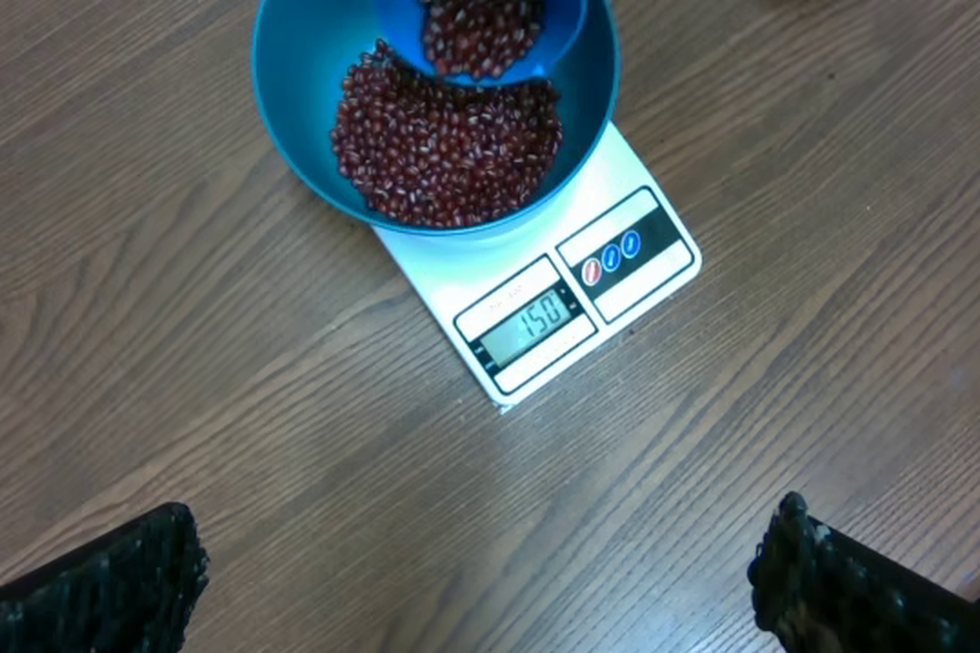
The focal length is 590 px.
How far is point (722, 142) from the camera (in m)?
0.379
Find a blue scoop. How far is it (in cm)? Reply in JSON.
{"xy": [402, 35], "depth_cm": 30.9}
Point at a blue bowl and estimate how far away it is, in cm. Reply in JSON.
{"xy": [313, 33], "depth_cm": 30.3}
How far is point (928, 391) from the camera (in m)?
0.369
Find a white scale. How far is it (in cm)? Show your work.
Pixel: (535, 288)
Edge pixels: (438, 323), (651, 177)
Size in the image = √((651 - 438)² + (323 - 177)²) = 258 px
True size ≈ 15.3 cm
Depth = focal length · true size / size in the image = 590 · 15.3 / 258 = 35.0 cm
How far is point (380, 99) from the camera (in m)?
0.319
